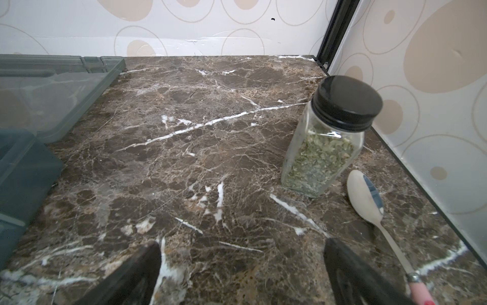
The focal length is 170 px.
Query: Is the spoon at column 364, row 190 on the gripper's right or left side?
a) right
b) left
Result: a
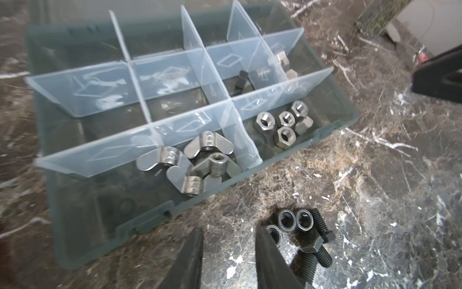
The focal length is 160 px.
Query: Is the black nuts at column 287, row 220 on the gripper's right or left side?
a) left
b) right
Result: b
